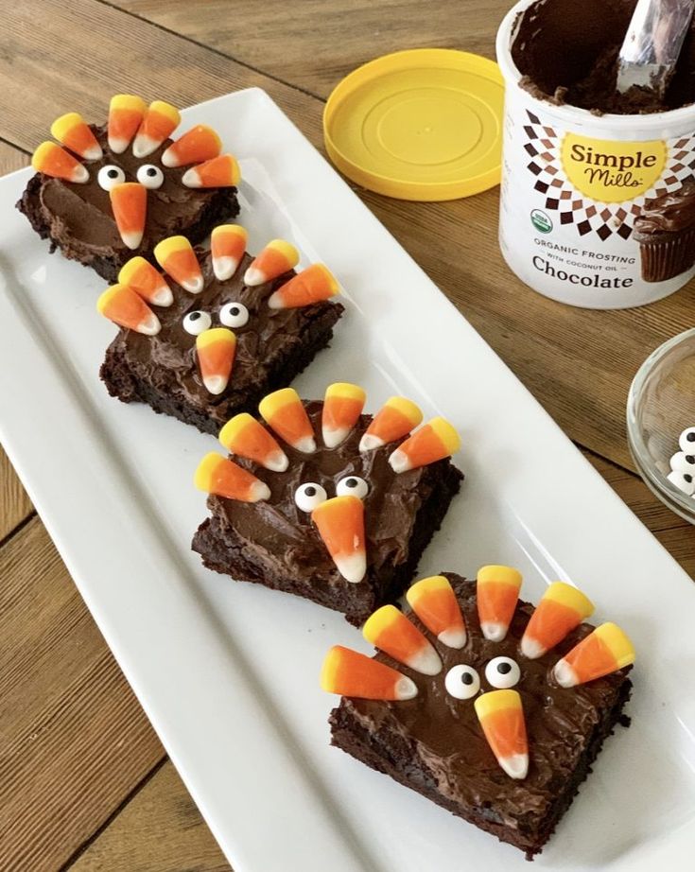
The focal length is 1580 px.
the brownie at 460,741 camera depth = 347mm
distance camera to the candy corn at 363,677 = 354mm
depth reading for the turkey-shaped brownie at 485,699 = 347mm
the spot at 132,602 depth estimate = 384mm
